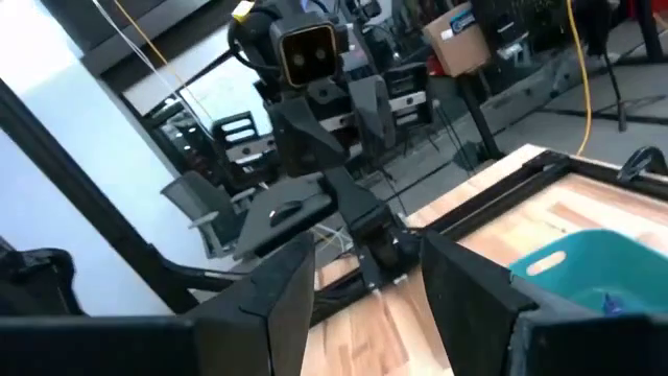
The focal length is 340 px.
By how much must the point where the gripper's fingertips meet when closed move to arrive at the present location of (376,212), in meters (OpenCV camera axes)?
(0.053, 0.025, 0.484)

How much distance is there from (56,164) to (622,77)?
134.94 inches

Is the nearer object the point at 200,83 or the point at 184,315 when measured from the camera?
the point at 184,315

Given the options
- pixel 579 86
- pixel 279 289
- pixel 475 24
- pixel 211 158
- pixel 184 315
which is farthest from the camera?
pixel 211 158

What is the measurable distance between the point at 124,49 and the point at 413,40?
8.783 ft

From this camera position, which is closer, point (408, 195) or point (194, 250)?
point (408, 195)

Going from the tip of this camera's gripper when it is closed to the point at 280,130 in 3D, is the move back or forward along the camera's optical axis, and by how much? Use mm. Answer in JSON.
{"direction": "forward", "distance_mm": 147}

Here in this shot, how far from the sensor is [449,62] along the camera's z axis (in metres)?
2.132

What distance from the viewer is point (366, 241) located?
62.0 cm

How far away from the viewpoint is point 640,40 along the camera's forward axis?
2.885 metres

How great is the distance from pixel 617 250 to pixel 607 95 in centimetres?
274.8

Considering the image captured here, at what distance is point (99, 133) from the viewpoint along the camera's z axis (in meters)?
2.899

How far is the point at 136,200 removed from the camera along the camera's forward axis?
9.618 ft

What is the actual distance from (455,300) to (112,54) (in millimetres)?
3780

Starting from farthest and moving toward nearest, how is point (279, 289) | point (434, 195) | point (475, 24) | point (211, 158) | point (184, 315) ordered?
point (211, 158) > point (434, 195) > point (475, 24) > point (279, 289) > point (184, 315)

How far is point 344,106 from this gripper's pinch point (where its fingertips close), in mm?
195

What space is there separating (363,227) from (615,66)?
3370mm

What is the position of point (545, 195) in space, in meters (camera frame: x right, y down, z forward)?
(0.363, 0.015, 0.591)

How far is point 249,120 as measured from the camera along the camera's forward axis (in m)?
0.279

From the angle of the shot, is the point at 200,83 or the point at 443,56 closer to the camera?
the point at 443,56

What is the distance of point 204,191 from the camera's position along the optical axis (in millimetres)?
2809

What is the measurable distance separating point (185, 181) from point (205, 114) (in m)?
0.684

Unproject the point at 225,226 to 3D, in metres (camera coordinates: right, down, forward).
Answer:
(-0.925, 0.311, 2.714)

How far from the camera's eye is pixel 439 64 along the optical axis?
241.4 centimetres

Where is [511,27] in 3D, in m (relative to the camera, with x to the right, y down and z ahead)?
(1.004, -0.935, 1.950)

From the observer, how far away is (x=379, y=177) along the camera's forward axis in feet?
11.589

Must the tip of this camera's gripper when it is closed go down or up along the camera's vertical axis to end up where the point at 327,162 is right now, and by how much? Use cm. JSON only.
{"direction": "up", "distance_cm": 3.6}
